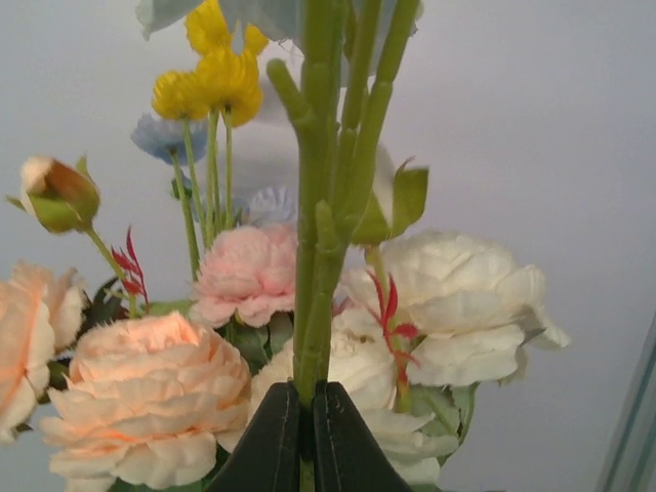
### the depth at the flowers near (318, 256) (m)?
Estimated at 0.083 metres.

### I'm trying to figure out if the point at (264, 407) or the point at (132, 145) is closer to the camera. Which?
The point at (264, 407), I think.

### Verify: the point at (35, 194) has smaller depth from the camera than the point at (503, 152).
Yep.

